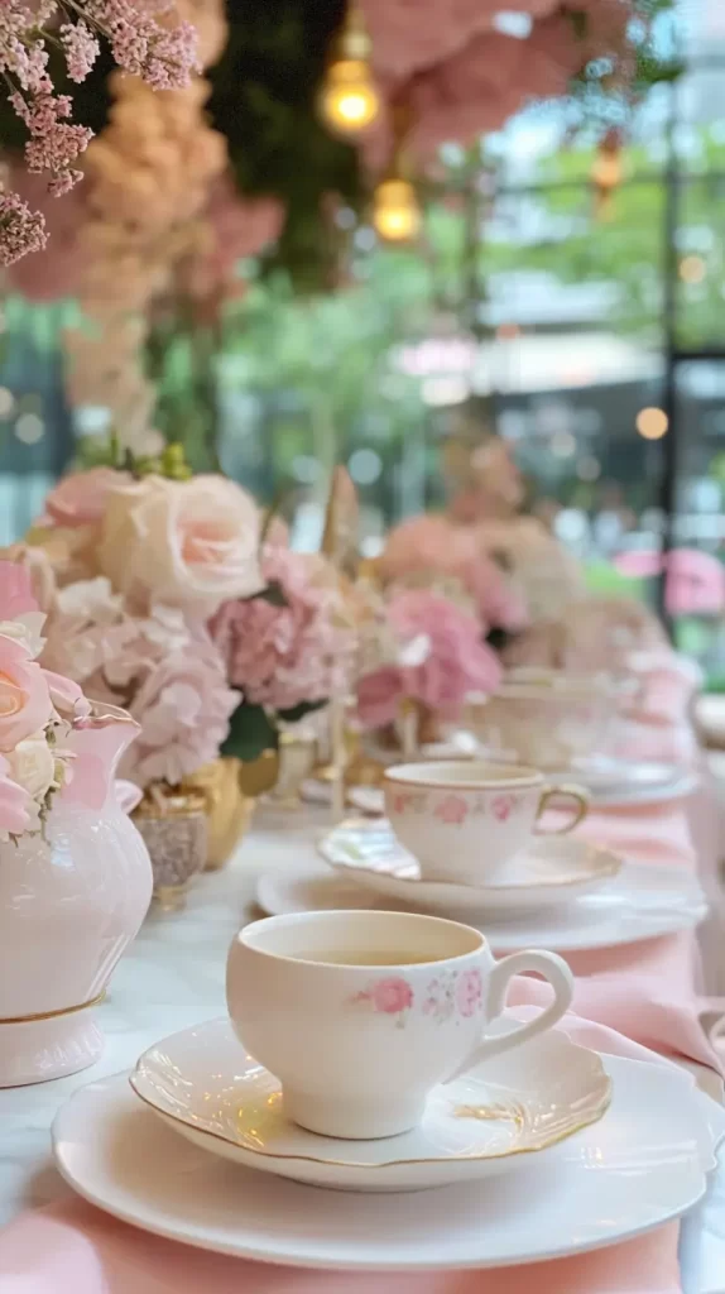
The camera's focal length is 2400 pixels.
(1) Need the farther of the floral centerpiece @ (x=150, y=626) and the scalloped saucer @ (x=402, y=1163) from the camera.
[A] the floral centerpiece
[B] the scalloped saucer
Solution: A
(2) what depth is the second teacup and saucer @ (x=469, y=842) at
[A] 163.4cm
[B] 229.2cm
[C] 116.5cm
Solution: C
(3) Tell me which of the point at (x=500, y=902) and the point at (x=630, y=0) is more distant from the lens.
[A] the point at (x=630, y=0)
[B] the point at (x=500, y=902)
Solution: A
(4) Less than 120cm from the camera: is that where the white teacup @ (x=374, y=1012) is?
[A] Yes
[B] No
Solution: A
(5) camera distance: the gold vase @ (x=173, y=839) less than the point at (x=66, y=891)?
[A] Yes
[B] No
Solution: B
